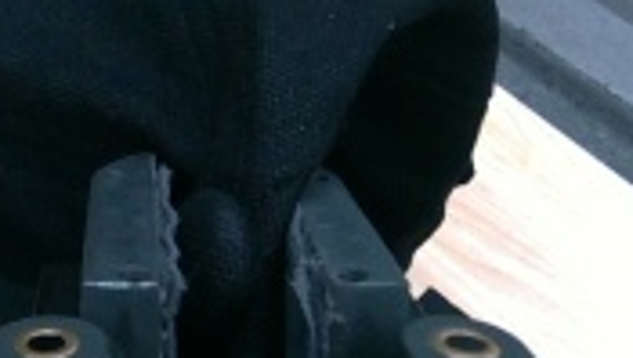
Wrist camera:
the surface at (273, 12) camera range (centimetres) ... 10
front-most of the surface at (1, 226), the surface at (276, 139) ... surface at (276, 139)
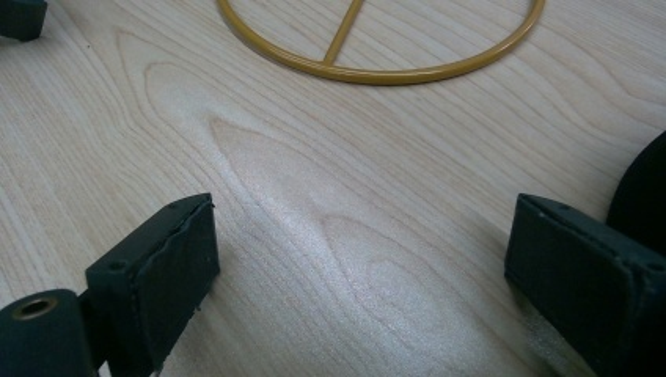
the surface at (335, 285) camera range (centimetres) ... 10
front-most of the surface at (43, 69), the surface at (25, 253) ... surface at (25, 253)
